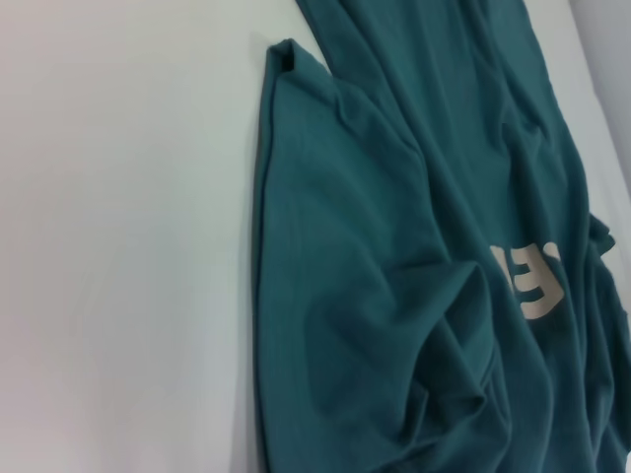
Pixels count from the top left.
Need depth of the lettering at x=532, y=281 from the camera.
42.6 centimetres.
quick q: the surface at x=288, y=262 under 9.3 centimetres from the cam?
No.
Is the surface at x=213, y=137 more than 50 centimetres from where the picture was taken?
No.
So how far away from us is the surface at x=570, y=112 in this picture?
72.8 centimetres.
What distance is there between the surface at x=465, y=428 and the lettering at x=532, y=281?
20.7 centimetres.
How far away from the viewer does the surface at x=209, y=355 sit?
18.8 centimetres.
